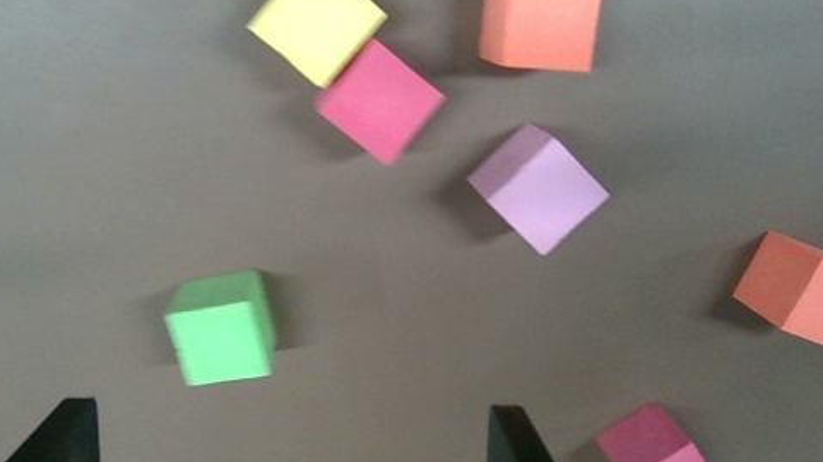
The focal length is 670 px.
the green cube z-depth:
46.8 centimetres
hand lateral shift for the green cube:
left by 6.9 centimetres
